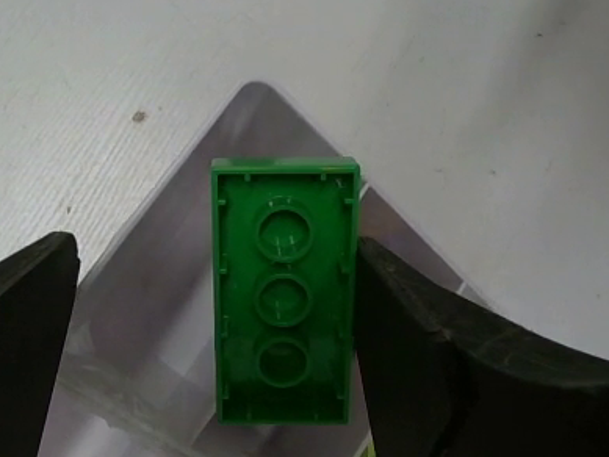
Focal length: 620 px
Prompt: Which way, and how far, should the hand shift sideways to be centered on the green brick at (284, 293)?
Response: 1.7 centimeters to the right

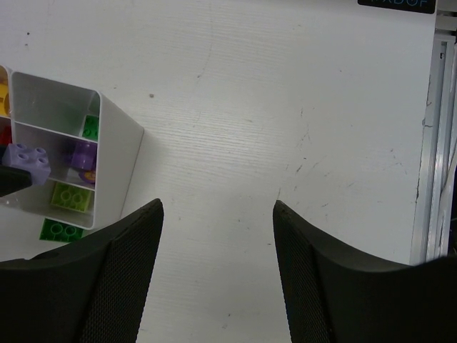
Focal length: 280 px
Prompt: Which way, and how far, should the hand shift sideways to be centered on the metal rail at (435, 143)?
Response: 30.0 centimeters to the right

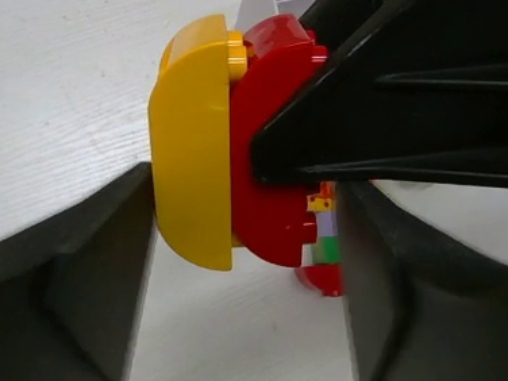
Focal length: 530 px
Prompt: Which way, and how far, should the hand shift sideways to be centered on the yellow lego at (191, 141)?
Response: 1.2 centimeters to the left

